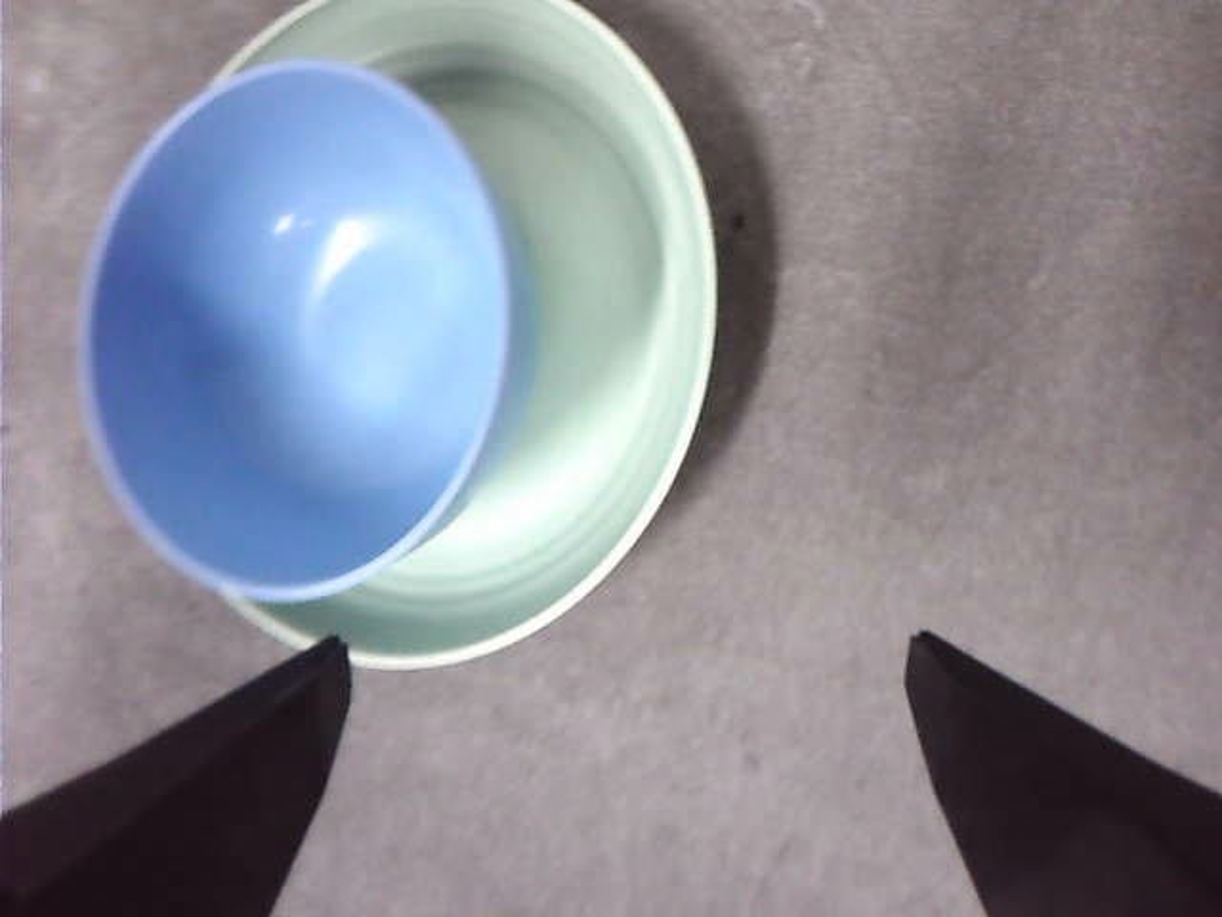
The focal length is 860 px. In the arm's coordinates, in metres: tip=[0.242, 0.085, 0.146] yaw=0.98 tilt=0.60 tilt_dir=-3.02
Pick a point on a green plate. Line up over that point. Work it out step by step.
Green plate: at (569, 128)
Where the gripper would land: (806, 595)
Error right in the image ~ -0.067 m
Error up in the image ~ 0.136 m
Image right, in the arm's axes = (cos(yaw), sin(yaw)) = (cos(0.98), sin(0.98)) = (0.557, 0.830)
Image up, in the arm's axes = (-sin(yaw), cos(yaw)) = (-0.830, 0.557)
Move = error right * image right + error up * image up = -0.067 * (0.557, 0.830) + 0.136 * (-0.830, 0.557) = (-0.150, 0.020) m
New position = tip + move = (0.242, 0.085) + (-0.150, 0.020) = (0.092, 0.105) m
Length of the move = sqrt((-0.150)**2 + 0.020**2) = 0.151 m
Lined up before the move (within 0.02 m)? 0.151 >= 0.02, so no
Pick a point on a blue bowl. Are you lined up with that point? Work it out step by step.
Blue bowl: at (298, 297)
Where the gripper would land: (806, 595)
Error right in the image ~ -0.161 m
Error up in the image ~ 0.091 m
Image right, in the arm's axes = (cos(yaw), sin(yaw)) = (cos(0.98), sin(0.98)) = (0.557, 0.830)
Image up, in the arm's axes = (-sin(yaw), cos(yaw)) = (-0.830, 0.557)
Move = error right * image right + error up * image up = -0.161 * (0.557, 0.830) + 0.091 * (-0.830, 0.557) = (-0.165, -0.083) m
New position = tip + move = (0.242, 0.085) + (-0.165, -0.083) = (0.077, 0.002) m
Length of the move = sqrt((-0.165)**2 + (-0.083)**2) = 0.185 m
Lined up (within 0.02 m)? 0.185 >= 0.02, so no
